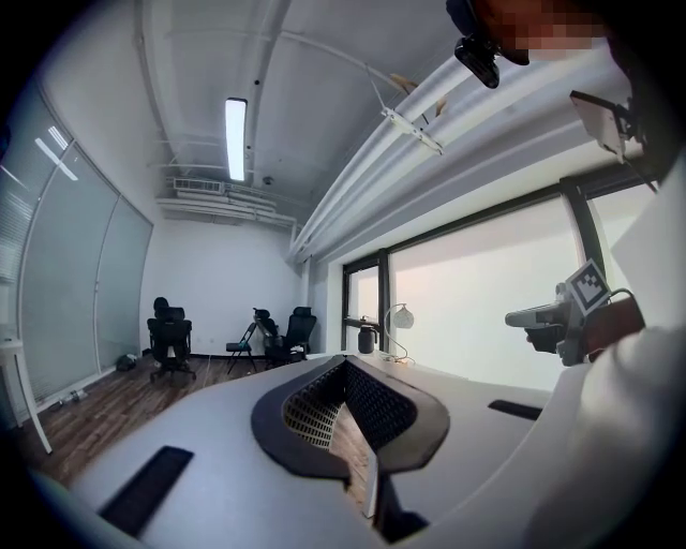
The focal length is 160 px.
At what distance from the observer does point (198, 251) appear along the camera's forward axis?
2.436 metres

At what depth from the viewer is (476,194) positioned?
2.451 feet

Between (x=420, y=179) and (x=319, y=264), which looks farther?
(x=319, y=264)

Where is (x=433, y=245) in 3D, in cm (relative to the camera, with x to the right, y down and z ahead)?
(80.5, -28.9, 133.9)

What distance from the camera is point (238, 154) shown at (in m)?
1.445

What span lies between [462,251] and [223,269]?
3544 mm

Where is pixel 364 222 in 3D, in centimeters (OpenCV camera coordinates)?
(22.7, -59.1, 169.7)

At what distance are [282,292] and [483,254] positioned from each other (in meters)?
3.184

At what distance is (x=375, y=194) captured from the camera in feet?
3.846

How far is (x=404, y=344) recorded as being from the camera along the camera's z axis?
1523mm

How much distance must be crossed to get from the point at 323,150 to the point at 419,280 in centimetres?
216.8

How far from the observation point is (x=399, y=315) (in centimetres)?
100.5

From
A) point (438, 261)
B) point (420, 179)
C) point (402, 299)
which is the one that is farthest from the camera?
point (402, 299)

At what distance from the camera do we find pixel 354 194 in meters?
1.259

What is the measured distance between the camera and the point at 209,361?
217.7 cm

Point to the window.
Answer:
(472, 312)

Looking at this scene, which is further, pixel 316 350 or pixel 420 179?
pixel 316 350

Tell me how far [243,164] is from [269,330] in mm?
2385
